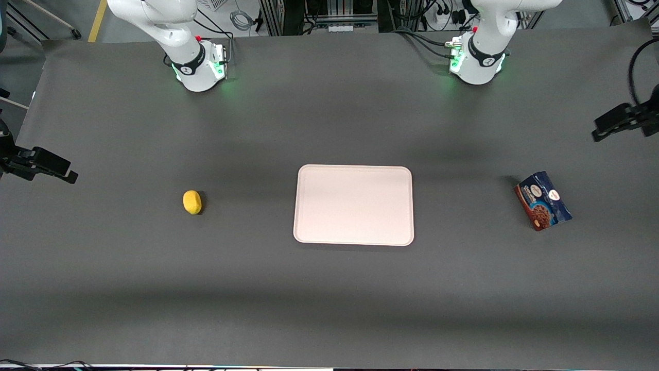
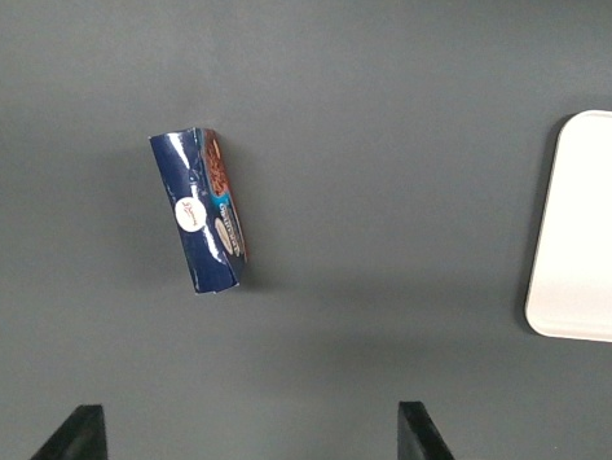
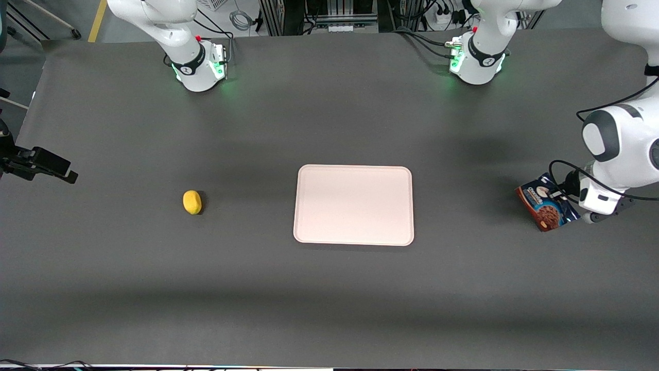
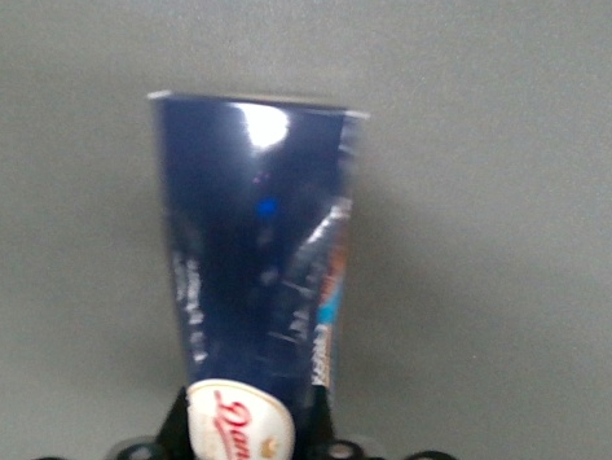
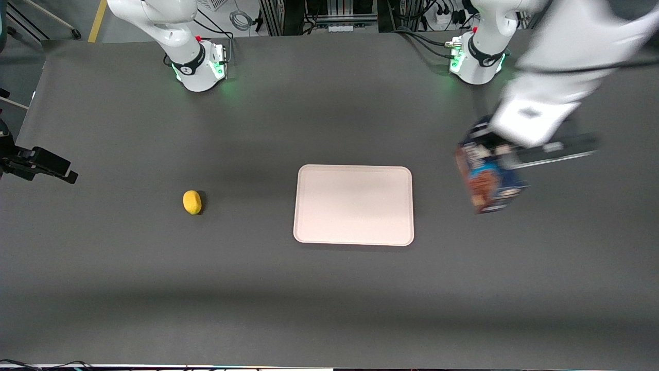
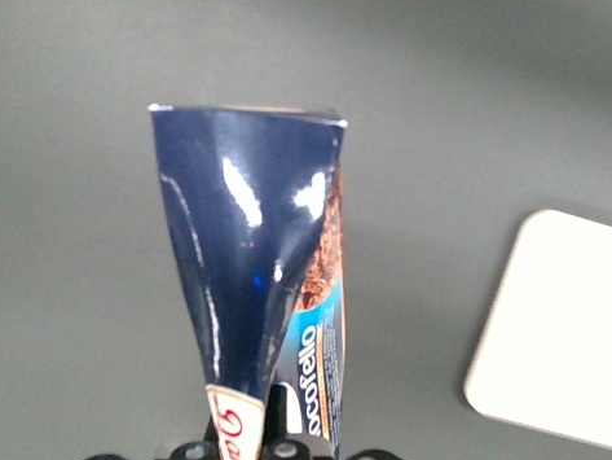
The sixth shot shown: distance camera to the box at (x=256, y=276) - 4.4 inches
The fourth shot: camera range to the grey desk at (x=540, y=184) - 6.2 inches
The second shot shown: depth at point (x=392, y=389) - 23.0 inches
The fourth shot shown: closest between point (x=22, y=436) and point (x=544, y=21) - Point (x=544, y=21)
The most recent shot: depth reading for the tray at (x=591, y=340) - 21.4 inches
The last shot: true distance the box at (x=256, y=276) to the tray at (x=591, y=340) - 21.5 inches
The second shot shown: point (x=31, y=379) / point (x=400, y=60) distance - 21.2 inches
